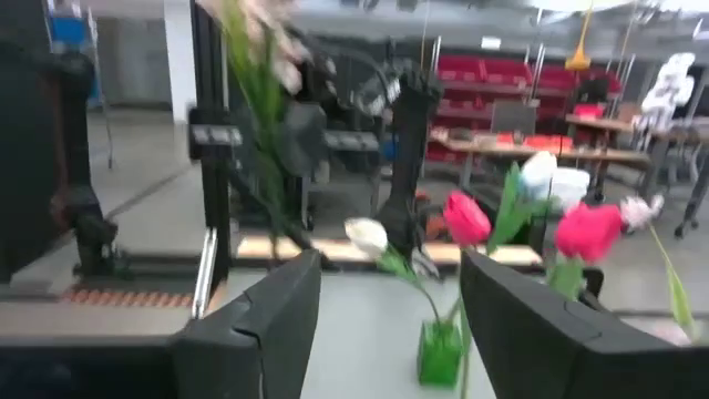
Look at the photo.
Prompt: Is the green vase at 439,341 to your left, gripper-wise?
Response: No

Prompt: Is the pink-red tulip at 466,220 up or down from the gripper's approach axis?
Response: Down

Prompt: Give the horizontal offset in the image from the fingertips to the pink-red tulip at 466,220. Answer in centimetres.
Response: 8.0 centimetres to the right

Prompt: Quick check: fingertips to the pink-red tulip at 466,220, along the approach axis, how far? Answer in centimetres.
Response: Approx. 17.4 centimetres

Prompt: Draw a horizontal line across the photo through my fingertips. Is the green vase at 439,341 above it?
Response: No

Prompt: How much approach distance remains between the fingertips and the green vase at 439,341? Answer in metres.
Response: Approx. 0.286 metres

